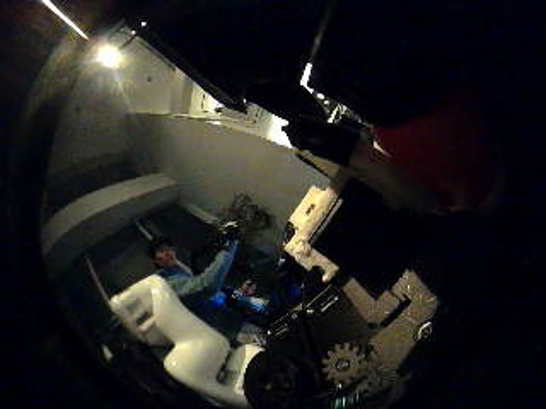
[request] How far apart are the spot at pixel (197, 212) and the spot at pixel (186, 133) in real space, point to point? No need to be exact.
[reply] 1.5 m
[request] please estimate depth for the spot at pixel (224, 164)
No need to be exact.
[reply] 1.9 m
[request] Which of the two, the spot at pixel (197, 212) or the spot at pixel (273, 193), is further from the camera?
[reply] the spot at pixel (197, 212)
